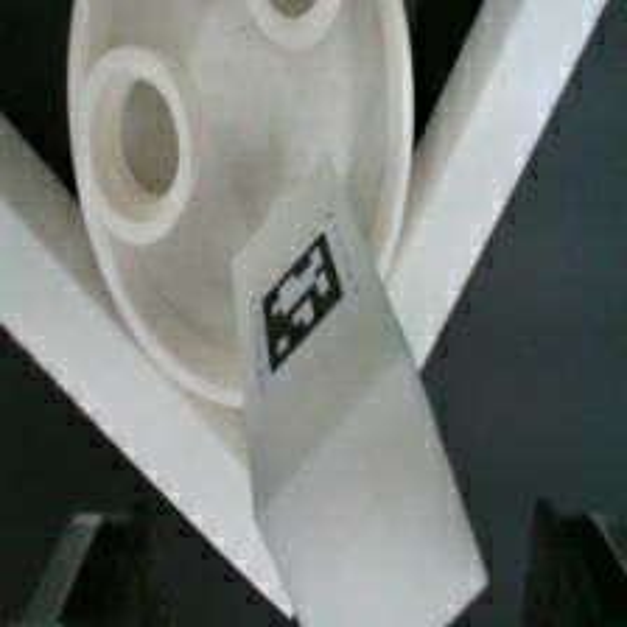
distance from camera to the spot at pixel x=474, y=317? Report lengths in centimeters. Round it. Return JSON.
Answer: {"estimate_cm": 18}
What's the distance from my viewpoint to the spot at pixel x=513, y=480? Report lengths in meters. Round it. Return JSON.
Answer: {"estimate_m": 0.20}
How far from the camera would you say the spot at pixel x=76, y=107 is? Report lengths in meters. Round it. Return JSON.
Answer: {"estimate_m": 0.13}
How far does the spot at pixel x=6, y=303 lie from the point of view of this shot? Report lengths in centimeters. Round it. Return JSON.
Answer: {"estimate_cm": 13}
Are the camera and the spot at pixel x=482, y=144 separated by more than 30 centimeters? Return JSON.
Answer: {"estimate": false}
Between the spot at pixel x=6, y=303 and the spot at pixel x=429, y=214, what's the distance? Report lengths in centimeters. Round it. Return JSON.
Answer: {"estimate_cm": 13}
